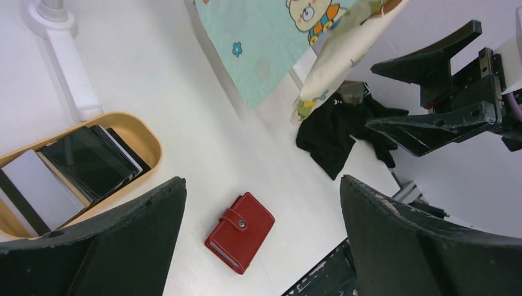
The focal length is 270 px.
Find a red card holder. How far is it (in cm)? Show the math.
Position in the image: (234, 240)
Opposite edges: (223, 259), (258, 203)
Apparent size = √((258 - 223)² + (259 - 203)²) = 66 px
Actual size ≈ 10.3 cm
Distance from the camera = focal length · actual size / apparent size = 270 · 10.3 / 66 = 42.1 cm
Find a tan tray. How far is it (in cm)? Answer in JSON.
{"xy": [129, 126], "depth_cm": 39.0}
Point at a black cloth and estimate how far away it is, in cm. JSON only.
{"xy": [336, 121], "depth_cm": 65.2}
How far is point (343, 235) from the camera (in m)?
0.543
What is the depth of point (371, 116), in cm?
70.9
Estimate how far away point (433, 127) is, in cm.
28.7
